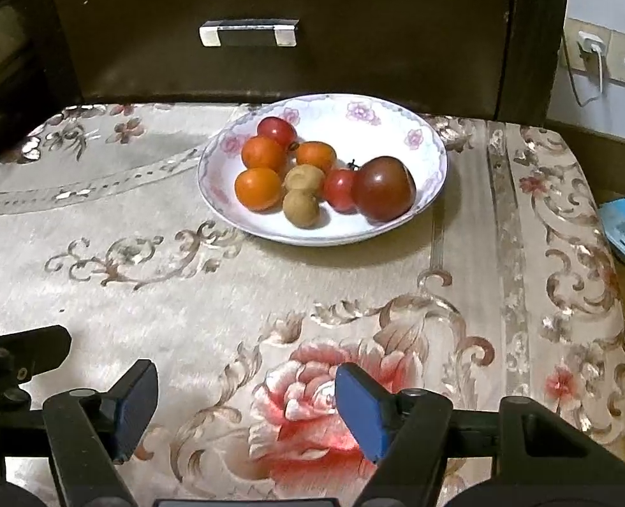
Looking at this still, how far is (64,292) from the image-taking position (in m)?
0.303

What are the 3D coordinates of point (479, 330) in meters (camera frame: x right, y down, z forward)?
(0.099, 0.045, 0.262)

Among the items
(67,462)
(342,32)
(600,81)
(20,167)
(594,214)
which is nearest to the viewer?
(67,462)

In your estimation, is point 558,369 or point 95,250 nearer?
point 558,369

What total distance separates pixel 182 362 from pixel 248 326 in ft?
0.148

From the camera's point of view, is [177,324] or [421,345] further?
[177,324]

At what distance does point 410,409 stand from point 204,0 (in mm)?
408

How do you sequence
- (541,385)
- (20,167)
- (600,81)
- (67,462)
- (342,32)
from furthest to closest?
1. (600,81)
2. (20,167)
3. (342,32)
4. (541,385)
5. (67,462)

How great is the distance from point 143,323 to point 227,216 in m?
0.088

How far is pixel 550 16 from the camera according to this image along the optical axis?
0.317m

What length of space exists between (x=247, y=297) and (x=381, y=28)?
0.830 ft

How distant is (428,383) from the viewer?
9.52 inches

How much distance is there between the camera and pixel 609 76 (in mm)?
666

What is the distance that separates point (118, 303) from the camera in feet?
0.969

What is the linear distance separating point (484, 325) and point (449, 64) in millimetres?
234

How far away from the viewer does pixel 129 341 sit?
0.274m

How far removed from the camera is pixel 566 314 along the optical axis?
26.2cm

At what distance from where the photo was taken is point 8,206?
37.2cm

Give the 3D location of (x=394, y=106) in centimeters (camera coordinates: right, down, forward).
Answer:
(7.0, -12.1, 37.5)

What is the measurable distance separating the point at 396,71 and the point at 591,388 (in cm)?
30.1

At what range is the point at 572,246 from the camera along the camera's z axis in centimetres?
30.1

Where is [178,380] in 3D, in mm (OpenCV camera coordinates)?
(-75, 73, 254)

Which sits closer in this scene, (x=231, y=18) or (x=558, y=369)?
(x=558, y=369)
